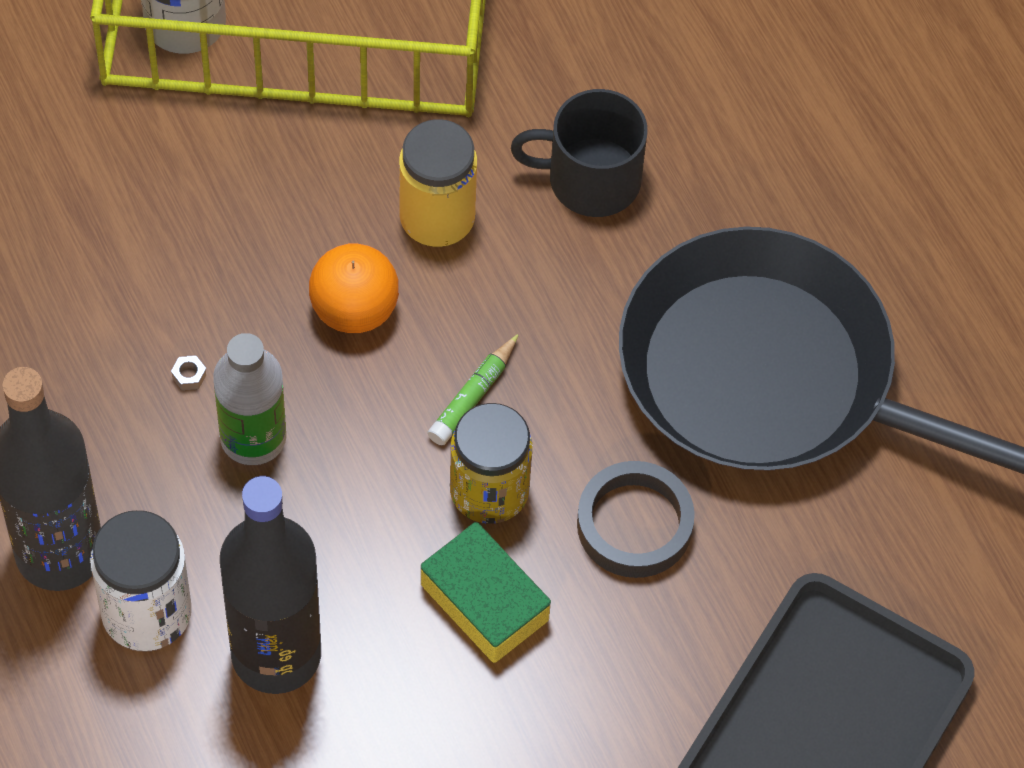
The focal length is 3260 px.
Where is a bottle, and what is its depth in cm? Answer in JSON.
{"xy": [271, 594], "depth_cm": 253.4}
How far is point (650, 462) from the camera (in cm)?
281.4
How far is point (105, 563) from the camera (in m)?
2.616
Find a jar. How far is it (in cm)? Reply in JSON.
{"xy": [490, 463], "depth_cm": 269.2}
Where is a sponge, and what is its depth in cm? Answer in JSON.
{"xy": [485, 592], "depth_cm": 270.9}
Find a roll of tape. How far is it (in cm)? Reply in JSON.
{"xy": [639, 478], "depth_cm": 279.1}
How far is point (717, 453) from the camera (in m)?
2.815
